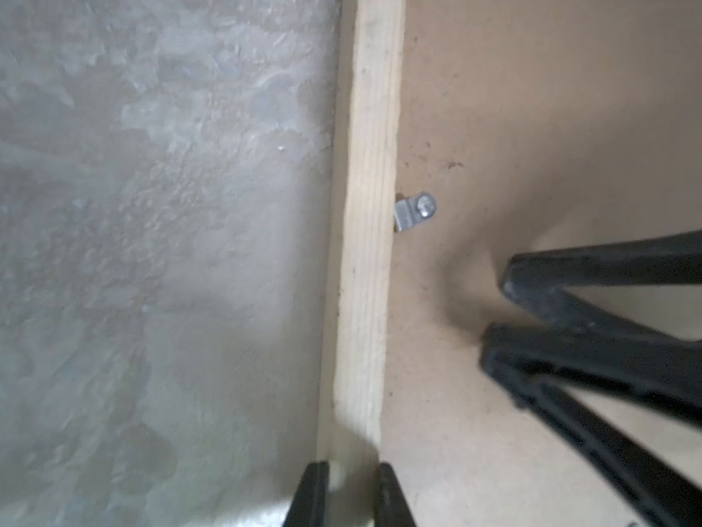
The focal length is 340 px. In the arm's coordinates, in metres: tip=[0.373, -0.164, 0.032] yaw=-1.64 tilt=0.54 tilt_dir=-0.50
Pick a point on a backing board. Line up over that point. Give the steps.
Backing board: at (622, 95)
Where the gripper would land: (346, 485)
Error right in the image ≈ 0.104 m
Error up in the image ≈ 0.115 m
Image right, in the arm's axes = (cos(yaw), sin(yaw)) = (cos(-1.64), sin(-1.64)) = (-0.069, -0.998)
Image up, in the arm's axes = (-sin(yaw), cos(yaw)) = (0.998, -0.069)
Move = error right × image right + error up × image up = 0.104 × (-0.069, -0.998) + 0.115 × (0.998, -0.069) = (0.108, -0.112) m
Goal = tip + move = (0.373, -0.164) + (0.108, -0.112) = (0.481, -0.276) m
Length of the move = √(0.108² + (-0.112)²) = 0.156 m
Lined up before the move (within 0.02 m)? 0.156 ≥ 0.02, so no
